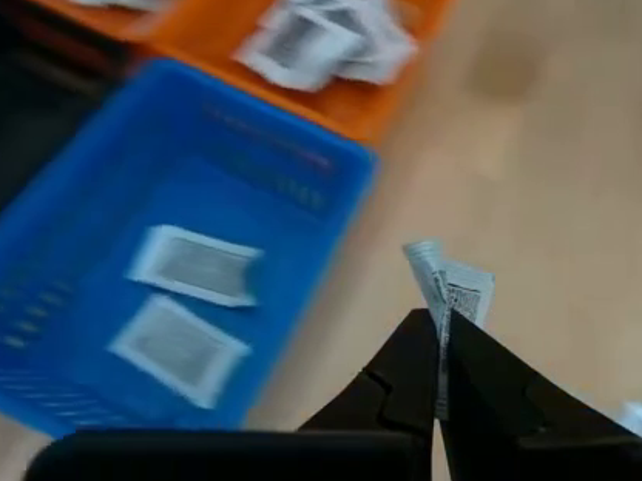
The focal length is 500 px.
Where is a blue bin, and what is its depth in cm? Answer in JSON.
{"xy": [192, 158], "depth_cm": 26.4}
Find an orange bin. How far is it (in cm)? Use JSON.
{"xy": [206, 28], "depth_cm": 26.3}
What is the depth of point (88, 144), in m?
0.203
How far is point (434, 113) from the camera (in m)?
0.311
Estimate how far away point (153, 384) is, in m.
0.217
